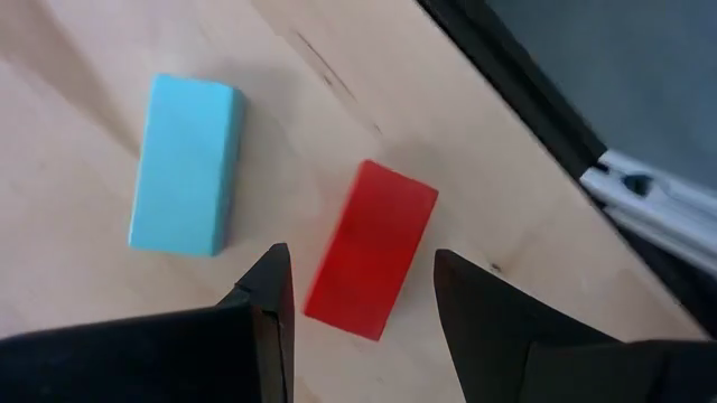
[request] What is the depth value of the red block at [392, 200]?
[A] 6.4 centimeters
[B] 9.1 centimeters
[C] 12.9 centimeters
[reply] C
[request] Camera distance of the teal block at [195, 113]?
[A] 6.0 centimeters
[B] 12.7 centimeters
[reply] B
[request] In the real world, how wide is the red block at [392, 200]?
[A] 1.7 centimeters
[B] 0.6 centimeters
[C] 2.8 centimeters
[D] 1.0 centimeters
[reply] C
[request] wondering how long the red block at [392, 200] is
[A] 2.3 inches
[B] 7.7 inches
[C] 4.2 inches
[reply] A
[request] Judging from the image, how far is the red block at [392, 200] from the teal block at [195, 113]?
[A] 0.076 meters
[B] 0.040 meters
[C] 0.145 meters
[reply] A
